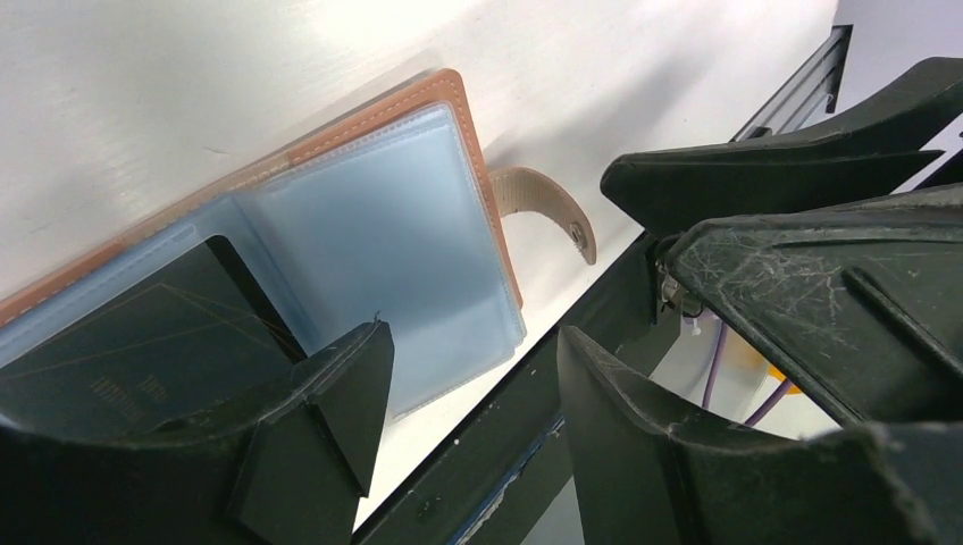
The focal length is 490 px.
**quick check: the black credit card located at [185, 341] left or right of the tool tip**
left

